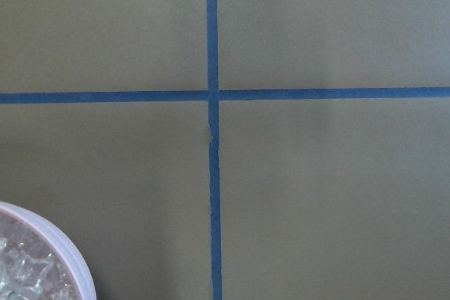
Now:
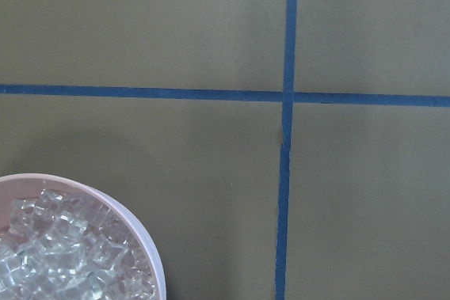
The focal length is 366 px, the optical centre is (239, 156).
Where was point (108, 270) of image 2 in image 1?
[33, 286]
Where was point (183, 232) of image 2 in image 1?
[115, 238]
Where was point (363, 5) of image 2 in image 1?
[281, 2]
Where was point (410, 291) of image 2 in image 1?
[340, 275]
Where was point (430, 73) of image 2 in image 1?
[347, 67]
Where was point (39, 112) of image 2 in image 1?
out of view
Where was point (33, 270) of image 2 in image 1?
out of view
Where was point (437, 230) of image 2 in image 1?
[361, 216]
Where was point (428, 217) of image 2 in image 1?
[352, 204]
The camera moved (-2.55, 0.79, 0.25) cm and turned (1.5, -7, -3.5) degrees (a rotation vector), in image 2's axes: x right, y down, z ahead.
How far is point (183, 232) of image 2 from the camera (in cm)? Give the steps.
In image 1: (115, 238)
Lens distortion: small
Without the rotation = (115, 238) rotated by (-1.5, 7, 3.5) degrees = (158, 239)
Shift in x = 158 - 183 = -25 px
Pixels from centre = 158 - 239 = -81 px
Depth = (focal length * move right - pixels from centre * move ahead) / shift = (366 * (-2.55) - (-81) * 0.25) / (-25) = (-933.3 - (-20.25)) / (-25) = -913.05 / (-25) = 36.5 cm
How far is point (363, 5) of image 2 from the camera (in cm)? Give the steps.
In image 1: (281, 2)
Lens distortion: small
Without the rotation = (281, 2) rotated by (-1.5, 7, 3.5) degrees = (336, 14)
Shift in x = 336 - 363 = -27 px
Pixels from centre = 336 - 239 = 97 px
Depth = (focal length * move right - pixels from centre * move ahead) / shift = (366 * (-2.55) - 97 * 0.25) / (-27) = (-933.3 - 24.25) / (-27) = -957.55 / (-27) = 35.5 cm
